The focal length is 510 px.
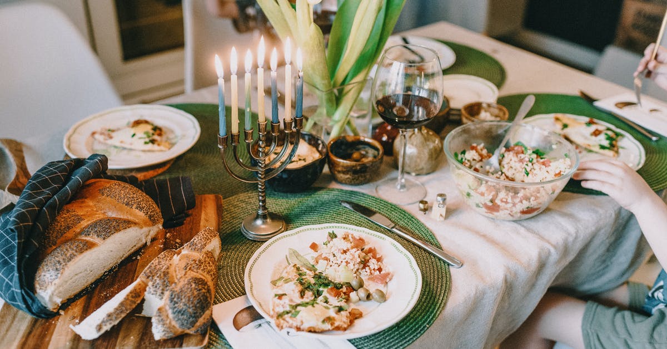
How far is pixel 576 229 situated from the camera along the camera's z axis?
1.16m

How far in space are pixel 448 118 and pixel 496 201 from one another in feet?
1.54

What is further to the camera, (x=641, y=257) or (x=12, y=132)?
(x=12, y=132)

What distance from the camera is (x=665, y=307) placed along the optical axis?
49.6 inches

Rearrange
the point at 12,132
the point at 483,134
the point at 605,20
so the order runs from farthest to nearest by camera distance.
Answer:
1. the point at 605,20
2. the point at 12,132
3. the point at 483,134

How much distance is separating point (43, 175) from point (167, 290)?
1.30 feet

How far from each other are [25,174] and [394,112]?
0.87 meters

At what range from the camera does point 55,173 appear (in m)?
1.03

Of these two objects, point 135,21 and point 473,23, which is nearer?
point 135,21

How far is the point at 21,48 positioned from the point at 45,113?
0.82 feet

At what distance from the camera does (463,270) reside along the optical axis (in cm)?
102

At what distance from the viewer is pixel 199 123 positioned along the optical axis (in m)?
1.54

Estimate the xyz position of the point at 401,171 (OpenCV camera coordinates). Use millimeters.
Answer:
(164, -7, 1244)

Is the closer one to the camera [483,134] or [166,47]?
[483,134]

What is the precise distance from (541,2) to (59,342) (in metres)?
4.36

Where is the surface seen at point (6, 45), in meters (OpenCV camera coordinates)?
(-1.18, -0.47, 1.86)

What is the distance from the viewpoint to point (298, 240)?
1.03 metres

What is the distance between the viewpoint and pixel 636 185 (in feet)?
3.74

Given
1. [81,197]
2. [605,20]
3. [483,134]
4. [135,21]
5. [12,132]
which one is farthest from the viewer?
[605,20]

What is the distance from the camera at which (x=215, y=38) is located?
229 centimetres

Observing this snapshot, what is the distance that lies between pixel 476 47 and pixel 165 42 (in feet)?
7.61

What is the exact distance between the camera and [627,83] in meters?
2.45

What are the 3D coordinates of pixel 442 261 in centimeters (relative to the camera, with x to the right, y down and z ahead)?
(22, 18, 103)
